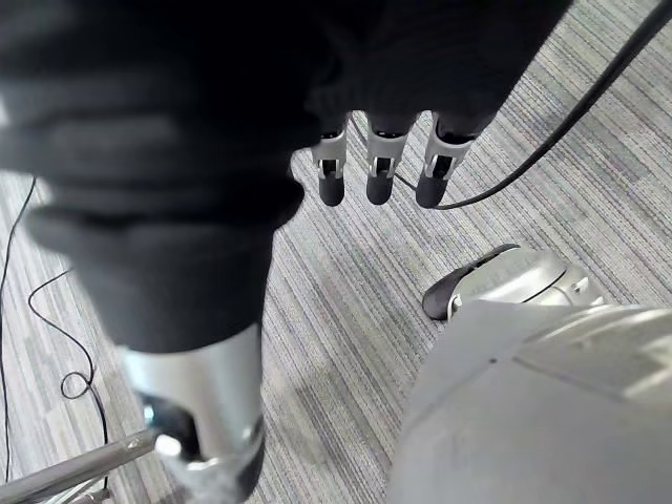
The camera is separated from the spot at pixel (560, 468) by 4.5 inches.
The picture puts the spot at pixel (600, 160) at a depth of 20.1 inches.
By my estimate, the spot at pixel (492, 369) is 6.5 inches from the camera.
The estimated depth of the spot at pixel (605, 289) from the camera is 19.4 inches.
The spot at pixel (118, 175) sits 2.0 inches from the camera.
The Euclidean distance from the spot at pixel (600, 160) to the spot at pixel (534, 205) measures 4.6 inches.
